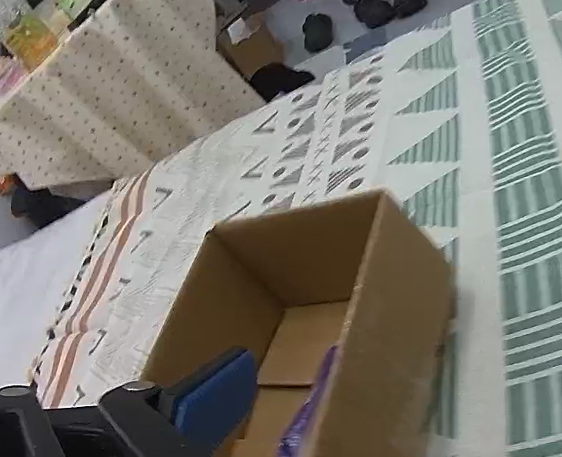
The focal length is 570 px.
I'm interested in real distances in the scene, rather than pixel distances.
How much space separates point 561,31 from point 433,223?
0.801ft

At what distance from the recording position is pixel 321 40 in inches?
81.21

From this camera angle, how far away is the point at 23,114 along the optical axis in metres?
0.963

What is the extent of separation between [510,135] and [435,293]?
0.612 ft

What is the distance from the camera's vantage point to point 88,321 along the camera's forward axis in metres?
0.708

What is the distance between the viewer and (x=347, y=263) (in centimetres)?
37.2

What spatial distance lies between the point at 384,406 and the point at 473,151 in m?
0.263

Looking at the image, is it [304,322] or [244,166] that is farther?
[244,166]

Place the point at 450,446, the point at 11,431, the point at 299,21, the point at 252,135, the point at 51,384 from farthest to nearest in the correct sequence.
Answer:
the point at 299,21 → the point at 252,135 → the point at 51,384 → the point at 450,446 → the point at 11,431

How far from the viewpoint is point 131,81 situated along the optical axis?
3.234 ft

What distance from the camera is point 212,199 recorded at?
2.323ft

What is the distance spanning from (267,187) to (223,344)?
0.285 metres

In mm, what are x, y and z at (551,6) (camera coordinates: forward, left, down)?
(511, -269, -232)

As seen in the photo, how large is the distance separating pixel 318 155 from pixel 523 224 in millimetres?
295

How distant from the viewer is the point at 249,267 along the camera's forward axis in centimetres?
41.8

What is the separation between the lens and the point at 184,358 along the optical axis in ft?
1.196

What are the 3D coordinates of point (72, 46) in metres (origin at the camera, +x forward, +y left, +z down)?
(0.921, 0.375, -0.305)

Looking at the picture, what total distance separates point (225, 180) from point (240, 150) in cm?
5.3

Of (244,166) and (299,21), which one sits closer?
(244,166)

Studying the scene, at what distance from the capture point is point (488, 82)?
500 millimetres

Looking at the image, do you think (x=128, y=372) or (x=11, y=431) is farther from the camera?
(x=128, y=372)

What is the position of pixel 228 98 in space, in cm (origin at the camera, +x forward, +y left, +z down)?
(108.7, 10.6, -24.5)

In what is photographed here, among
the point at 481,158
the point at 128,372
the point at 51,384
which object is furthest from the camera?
the point at 51,384
